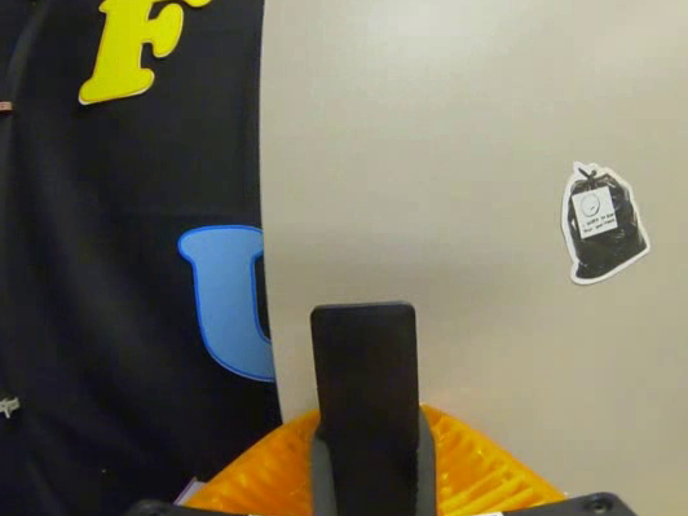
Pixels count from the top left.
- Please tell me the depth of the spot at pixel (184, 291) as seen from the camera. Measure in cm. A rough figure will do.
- 67 cm
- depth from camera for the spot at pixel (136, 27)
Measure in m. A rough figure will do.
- 0.65 m
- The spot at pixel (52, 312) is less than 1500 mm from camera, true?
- Yes
